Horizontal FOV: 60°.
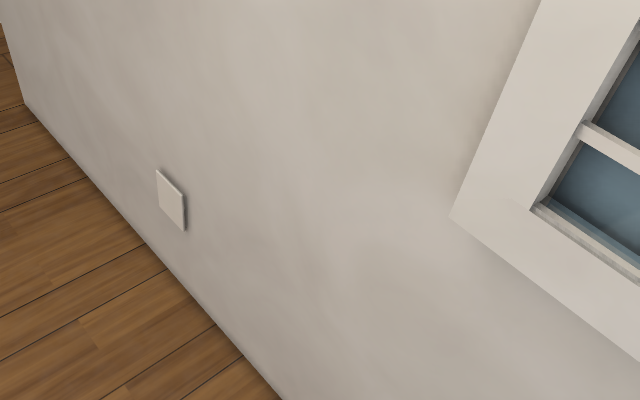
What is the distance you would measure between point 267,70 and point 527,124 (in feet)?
1.61

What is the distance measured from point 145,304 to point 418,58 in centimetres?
127.2

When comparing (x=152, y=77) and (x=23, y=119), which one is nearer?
(x=152, y=77)

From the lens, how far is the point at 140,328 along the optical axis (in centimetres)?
160.7

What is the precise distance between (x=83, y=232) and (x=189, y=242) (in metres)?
0.51

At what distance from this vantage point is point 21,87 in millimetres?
2168

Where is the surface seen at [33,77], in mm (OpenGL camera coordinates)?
(-1020, 436, -1982)

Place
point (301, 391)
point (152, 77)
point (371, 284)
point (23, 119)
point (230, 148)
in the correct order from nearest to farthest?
point (371, 284) < point (230, 148) < point (152, 77) < point (301, 391) < point (23, 119)

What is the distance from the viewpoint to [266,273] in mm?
1252

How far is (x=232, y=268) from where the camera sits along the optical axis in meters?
1.38

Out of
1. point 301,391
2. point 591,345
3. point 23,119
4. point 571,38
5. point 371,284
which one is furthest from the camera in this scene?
point 23,119

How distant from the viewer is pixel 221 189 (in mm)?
1240

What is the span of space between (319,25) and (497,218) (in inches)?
14.49

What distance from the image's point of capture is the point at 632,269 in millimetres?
545

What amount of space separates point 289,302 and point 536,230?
2.378ft

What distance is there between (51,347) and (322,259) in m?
0.93

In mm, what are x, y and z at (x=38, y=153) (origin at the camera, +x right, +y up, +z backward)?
(-1037, 171, -2052)

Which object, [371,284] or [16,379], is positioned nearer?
[371,284]

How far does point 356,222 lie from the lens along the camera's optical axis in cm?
91.8

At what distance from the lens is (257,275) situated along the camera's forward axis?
1.29m

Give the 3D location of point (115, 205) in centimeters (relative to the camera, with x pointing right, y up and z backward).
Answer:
(-69.9, -1.9, -190.4)

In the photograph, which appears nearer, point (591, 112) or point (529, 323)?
point (591, 112)

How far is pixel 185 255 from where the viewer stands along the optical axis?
159.7 centimetres
